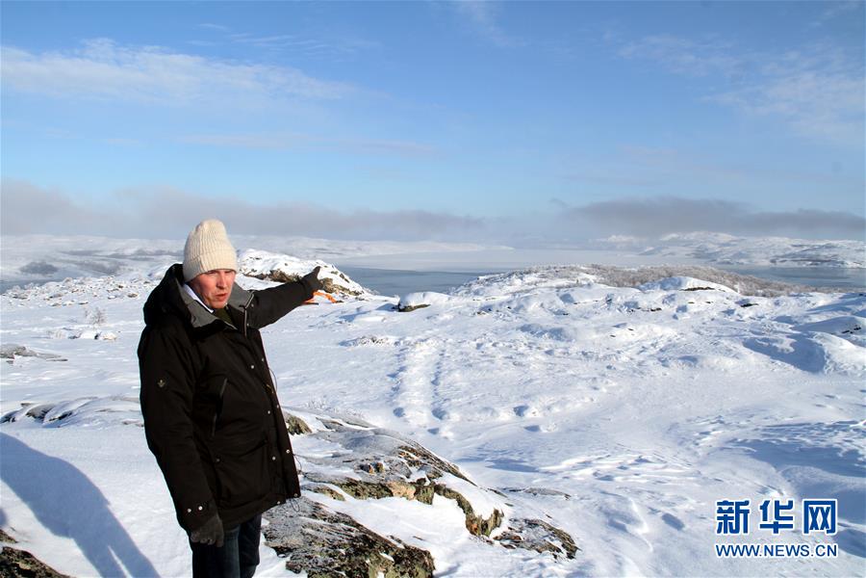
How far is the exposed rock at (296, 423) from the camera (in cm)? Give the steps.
Opposite edges: (284, 412), (312, 432)
Real size ≈ 36.2 cm
Size in pixels = √((312 − 284)² + (432 − 412)²) = 34 px
Focal length ≈ 580 px
Depth = focal length × real size / size in pixels = 580 × 36.2 / 34 = 617.5 cm
